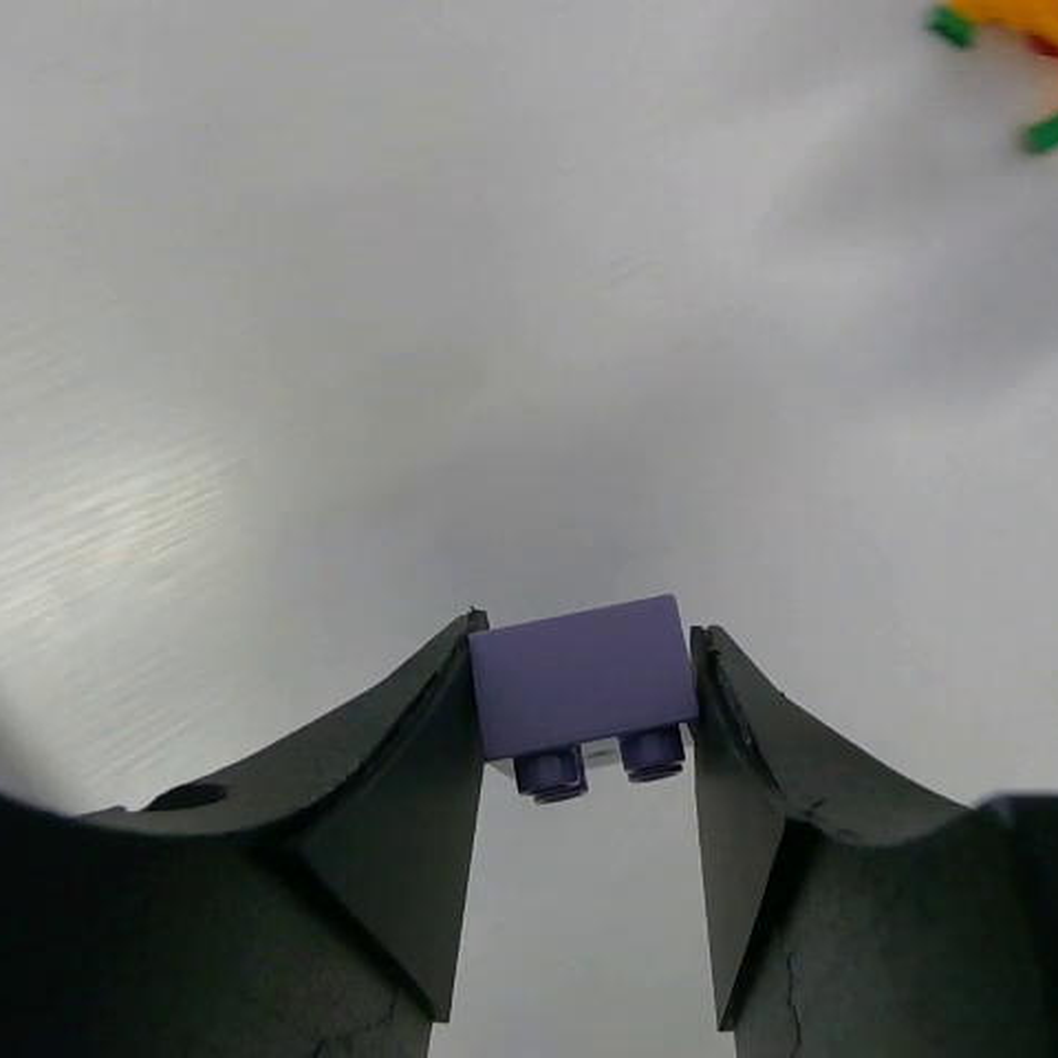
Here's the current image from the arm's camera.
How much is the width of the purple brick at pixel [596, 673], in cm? That'd be about 2cm.
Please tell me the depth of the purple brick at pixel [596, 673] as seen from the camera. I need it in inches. Maybe 5in.
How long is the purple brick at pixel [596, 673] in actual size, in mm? That's around 31mm.
